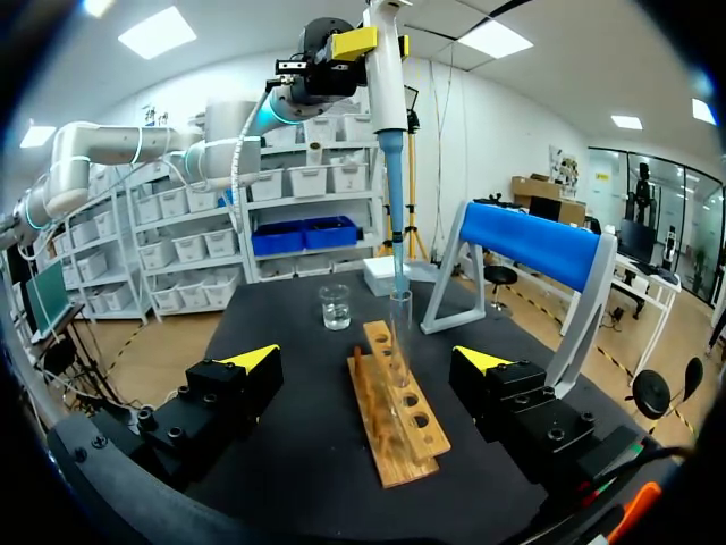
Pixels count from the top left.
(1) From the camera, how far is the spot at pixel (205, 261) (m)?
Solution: 1.717 m or so.
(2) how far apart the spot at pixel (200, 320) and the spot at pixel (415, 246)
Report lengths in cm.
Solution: Estimated: 238.8 cm.
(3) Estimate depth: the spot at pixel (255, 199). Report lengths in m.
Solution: 1.693 m or so.
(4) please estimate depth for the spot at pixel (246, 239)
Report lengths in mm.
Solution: It's 1736 mm away.
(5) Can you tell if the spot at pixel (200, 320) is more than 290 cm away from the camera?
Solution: No.
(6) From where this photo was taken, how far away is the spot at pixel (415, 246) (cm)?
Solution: Looks like 266.7 cm.
